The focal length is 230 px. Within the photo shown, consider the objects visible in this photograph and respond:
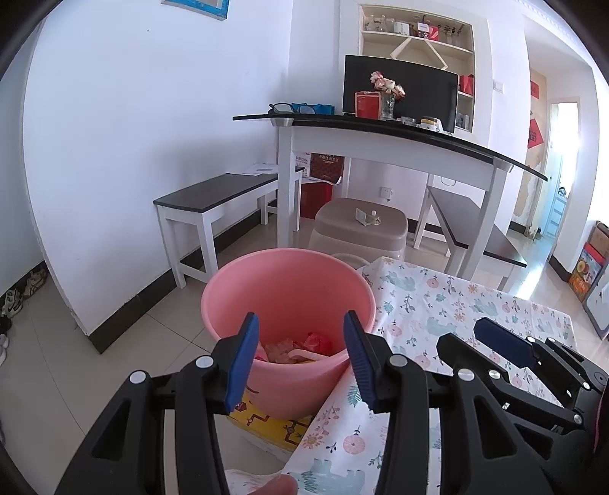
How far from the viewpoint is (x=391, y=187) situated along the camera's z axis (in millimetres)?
1661

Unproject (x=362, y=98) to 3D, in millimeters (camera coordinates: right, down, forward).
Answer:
(357, -961, 1131)

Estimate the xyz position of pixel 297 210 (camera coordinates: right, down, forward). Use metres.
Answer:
(-0.036, -0.331, 1.578)

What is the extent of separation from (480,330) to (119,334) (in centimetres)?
113.2

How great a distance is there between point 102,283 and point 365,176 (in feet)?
5.818

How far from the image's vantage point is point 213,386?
6.8cm

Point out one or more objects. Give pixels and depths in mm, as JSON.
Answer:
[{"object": "pink plastic bucket", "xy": [289, 301], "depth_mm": 400}, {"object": "yellow box", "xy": [274, 423], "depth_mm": 344}, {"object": "beige plastic stool", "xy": [362, 224], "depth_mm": 624}, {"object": "floral cloth", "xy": [438, 305], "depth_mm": 338}]

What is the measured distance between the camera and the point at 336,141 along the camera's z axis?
0.556 m

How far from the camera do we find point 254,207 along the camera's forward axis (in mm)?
1636

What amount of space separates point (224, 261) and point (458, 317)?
3.993 feet

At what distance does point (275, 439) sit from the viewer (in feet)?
1.046

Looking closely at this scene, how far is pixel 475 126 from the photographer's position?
1145 millimetres

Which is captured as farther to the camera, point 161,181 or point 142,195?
point 161,181

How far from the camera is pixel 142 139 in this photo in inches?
26.08

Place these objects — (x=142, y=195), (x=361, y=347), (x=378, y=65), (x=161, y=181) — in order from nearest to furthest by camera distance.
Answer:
(x=361, y=347)
(x=142, y=195)
(x=161, y=181)
(x=378, y=65)

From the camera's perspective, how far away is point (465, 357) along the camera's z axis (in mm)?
100

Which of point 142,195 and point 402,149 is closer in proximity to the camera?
point 402,149

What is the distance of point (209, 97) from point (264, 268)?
105.0 cm
